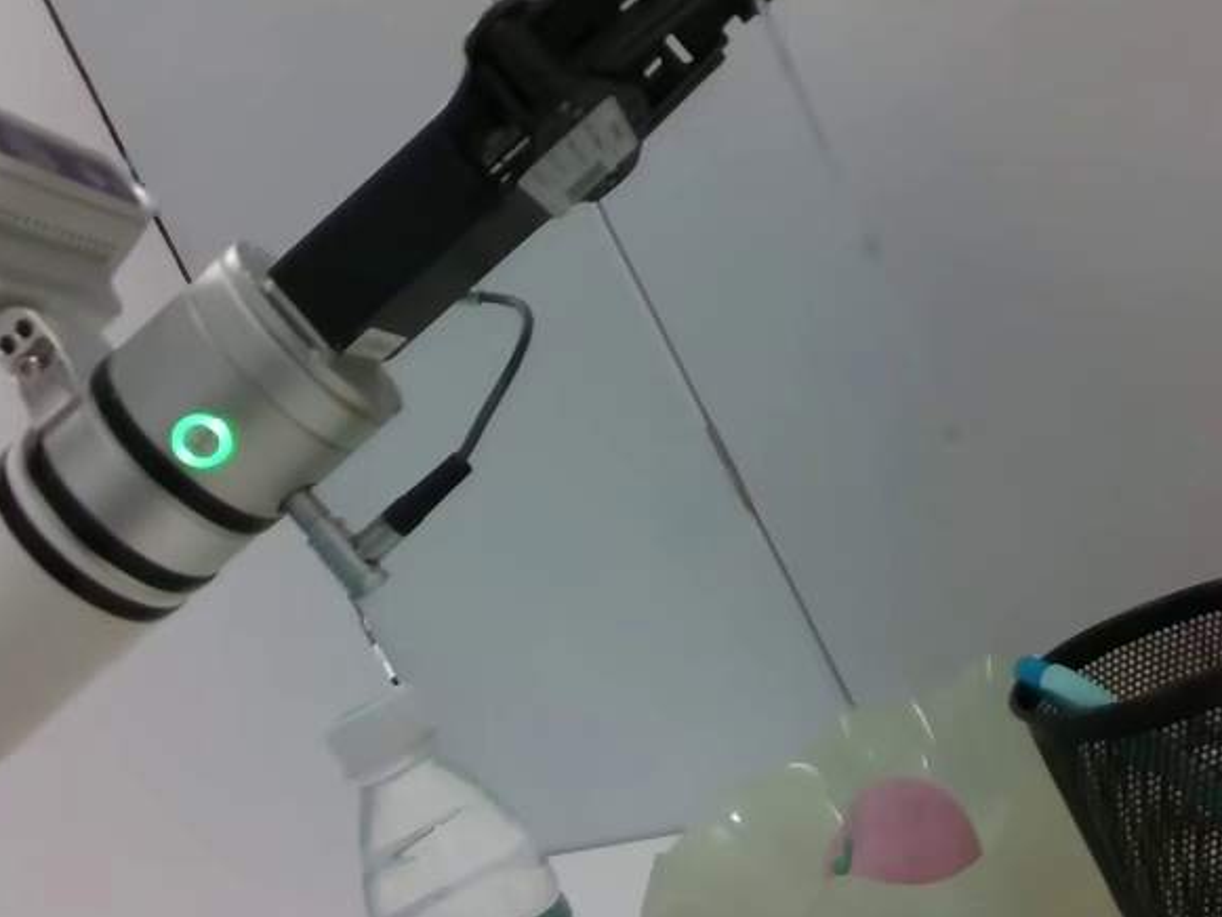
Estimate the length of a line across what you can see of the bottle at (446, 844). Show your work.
Actual span ≈ 5.0 cm
Edges: (364, 883), (510, 814)
Apparent span = √((510 - 364)² + (883 - 814)²) = 161 px
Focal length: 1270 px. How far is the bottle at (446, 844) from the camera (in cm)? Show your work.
Distance = focal length · actual span / apparent span = 1270 · 5.0 / 161 = 39.4 cm
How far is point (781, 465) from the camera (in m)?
0.631
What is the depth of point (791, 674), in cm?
67.7
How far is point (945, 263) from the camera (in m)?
0.536
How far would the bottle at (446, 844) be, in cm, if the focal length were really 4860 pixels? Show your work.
Distance = focal length · actual span / apparent span = 4860 · 5.0 / 161 = 150.9 cm
